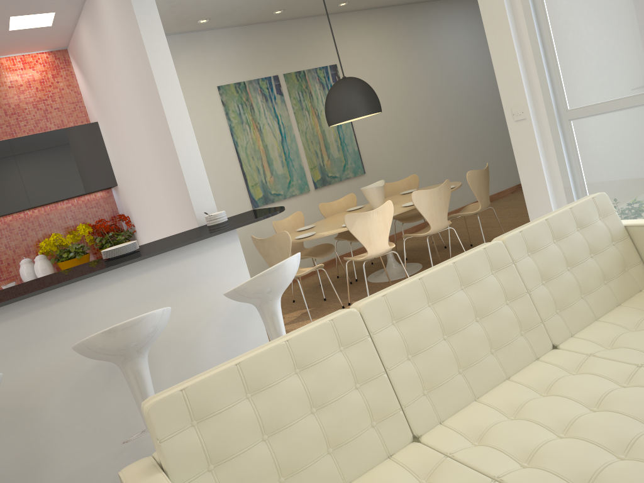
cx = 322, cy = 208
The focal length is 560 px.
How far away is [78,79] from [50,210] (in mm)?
1375

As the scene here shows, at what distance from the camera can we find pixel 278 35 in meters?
6.98

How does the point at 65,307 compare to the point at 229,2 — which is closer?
the point at 65,307

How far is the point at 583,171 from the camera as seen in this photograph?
4.53 m

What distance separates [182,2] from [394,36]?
3.54m

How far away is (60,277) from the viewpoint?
2.95 meters

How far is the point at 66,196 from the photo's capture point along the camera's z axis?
17.5 ft

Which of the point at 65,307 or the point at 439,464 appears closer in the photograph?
the point at 439,464

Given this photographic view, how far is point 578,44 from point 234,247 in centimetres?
306

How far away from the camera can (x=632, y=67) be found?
3984mm

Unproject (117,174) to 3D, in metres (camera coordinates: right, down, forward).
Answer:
(-1.99, -0.33, 5.44)

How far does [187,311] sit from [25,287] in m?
0.84

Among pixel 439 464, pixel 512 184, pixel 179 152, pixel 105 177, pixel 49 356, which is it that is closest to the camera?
pixel 439 464

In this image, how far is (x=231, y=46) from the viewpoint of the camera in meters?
6.65

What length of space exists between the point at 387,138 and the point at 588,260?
17.6 ft

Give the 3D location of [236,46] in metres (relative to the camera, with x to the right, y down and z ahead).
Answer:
(-1.02, -1.95, 6.69)

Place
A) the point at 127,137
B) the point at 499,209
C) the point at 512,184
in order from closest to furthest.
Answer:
the point at 127,137
the point at 499,209
the point at 512,184

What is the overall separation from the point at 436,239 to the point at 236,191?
262 centimetres

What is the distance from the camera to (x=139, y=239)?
5.47 m

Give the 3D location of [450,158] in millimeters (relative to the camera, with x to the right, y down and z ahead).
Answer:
(1932, -758, 8363)

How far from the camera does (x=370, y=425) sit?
1.88m

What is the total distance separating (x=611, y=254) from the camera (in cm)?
264
